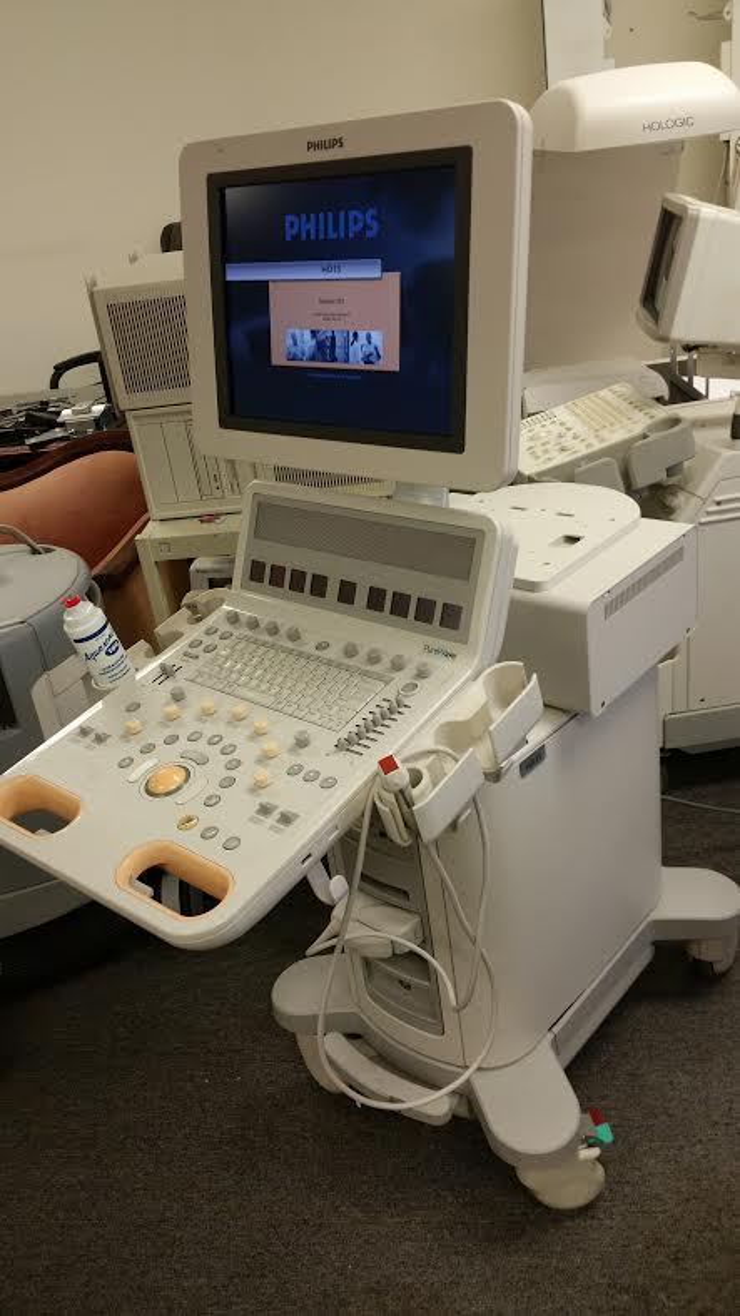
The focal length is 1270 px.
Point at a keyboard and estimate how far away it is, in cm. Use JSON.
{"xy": [583, 431], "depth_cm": 195.7}
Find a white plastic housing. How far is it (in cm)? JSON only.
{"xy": [485, 288], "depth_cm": 121.1}
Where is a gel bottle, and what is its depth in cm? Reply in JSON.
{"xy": [96, 642], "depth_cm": 136.1}
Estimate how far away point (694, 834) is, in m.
2.16
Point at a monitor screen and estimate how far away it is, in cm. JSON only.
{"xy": [343, 298], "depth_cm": 132.2}
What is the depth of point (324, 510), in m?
1.46
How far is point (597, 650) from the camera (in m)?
1.43
